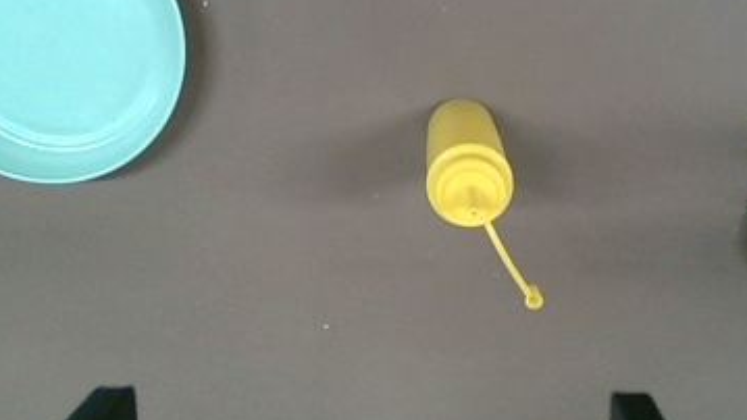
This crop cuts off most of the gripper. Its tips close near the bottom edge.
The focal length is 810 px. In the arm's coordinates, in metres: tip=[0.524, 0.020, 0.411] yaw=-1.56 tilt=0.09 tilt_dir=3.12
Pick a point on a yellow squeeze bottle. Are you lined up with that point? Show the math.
Yellow squeeze bottle: pixel (467, 161)
Spot straight below the gripper: (414, 82)
Offset right in the picture ≈ 0.030 m
Offset up in the picture ≈ -0.020 m
Picture right, in the arm's axes = (cos(yaw), sin(yaw)) = (cos(-1.56), sin(-1.56)) = (0.011, -1.000)
Picture up, in the arm's axes = (-sin(yaw), cos(yaw)) = (1.000, 0.011)
Move = offset right * picture right + offset up * picture up = 0.030 * (0.011, -1.000) + (-0.020) * (1.000, 0.011) = (-0.020, -0.030) m
Target = tip + move = (0.524, 0.020) + (-0.020, -0.030) = (0.504, -0.010) m
Length of the move = sqrt((-0.020)^2 + (-0.030)^2) = 0.036 m
Lined up (within 0.02 m)? 0.036 >= 0.02, so no
